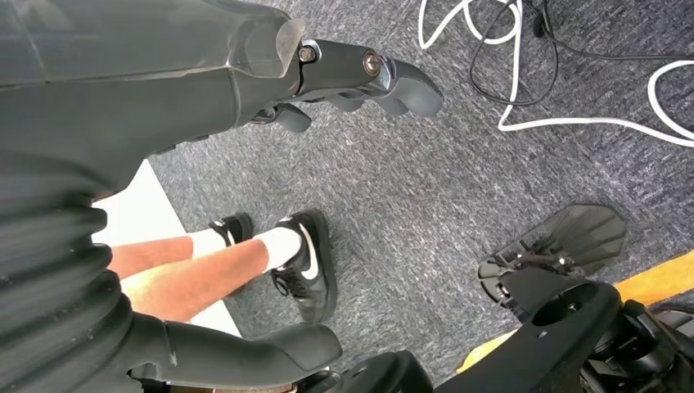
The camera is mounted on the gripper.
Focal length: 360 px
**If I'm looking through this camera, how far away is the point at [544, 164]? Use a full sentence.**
The picture puts the point at [544, 164] at a depth of 55.5 centimeters.

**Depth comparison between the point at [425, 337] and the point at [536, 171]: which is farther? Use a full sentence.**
When the point at [425, 337] and the point at [536, 171] are compared by camera distance, the farther is the point at [425, 337].

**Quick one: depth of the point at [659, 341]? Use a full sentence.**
The range from the camera to the point at [659, 341] is 18.2 centimeters.

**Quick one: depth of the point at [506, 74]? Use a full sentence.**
The camera is separated from the point at [506, 74] by 56.5 centimeters.

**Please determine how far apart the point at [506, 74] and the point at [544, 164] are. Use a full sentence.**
A string stretched from the point at [506, 74] to the point at [544, 164] would measure 15.6 centimeters.

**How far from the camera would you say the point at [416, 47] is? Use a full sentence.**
Along the camera's viewing axis, the point at [416, 47] is 64.6 centimeters out.

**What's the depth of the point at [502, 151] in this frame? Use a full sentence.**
The range from the camera to the point at [502, 151] is 58.9 centimeters.

